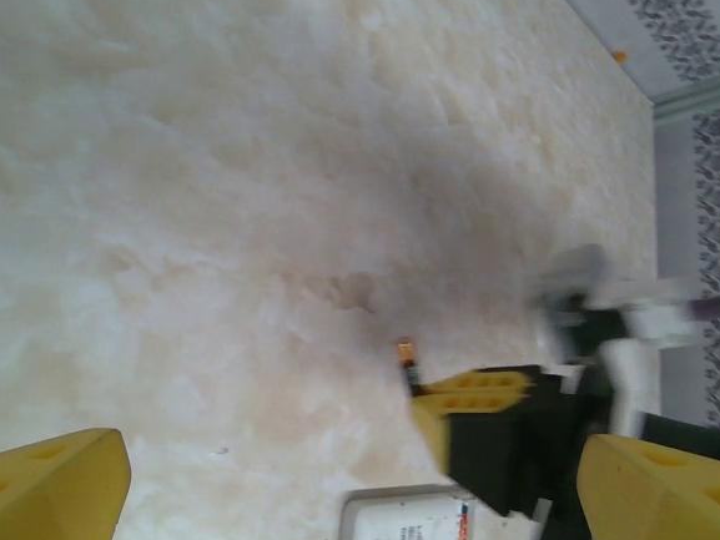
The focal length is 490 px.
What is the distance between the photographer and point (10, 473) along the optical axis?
0.070m

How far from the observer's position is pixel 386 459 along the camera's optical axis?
0.331 m

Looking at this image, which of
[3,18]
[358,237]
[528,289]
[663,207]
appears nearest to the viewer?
[3,18]

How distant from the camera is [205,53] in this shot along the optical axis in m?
0.272

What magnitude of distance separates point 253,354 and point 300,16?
219 mm

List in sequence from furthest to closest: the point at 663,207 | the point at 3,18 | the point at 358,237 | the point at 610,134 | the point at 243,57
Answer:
1. the point at 663,207
2. the point at 610,134
3. the point at 358,237
4. the point at 243,57
5. the point at 3,18

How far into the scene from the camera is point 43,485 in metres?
0.068

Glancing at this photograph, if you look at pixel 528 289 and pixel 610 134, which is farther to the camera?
pixel 610 134

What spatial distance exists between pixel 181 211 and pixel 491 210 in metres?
0.289

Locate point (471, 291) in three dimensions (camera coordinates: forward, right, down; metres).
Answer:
(0.415, 0.093, 0.018)

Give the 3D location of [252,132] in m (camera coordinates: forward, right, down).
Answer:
(0.287, -0.063, -0.080)

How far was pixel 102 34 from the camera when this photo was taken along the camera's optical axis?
0.772ft

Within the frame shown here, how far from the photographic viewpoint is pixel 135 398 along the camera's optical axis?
228 millimetres

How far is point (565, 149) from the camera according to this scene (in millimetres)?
565

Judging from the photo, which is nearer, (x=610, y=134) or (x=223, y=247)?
(x=223, y=247)

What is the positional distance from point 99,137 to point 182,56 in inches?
2.67

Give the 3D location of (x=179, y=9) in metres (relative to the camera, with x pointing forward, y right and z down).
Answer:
(0.263, -0.098, -0.141)

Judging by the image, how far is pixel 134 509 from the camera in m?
0.222

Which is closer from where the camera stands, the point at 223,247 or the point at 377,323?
the point at 223,247

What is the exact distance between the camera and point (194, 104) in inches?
10.39

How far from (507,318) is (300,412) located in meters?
0.236

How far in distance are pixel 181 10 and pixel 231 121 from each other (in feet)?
0.207

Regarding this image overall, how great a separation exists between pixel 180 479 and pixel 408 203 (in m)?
0.240
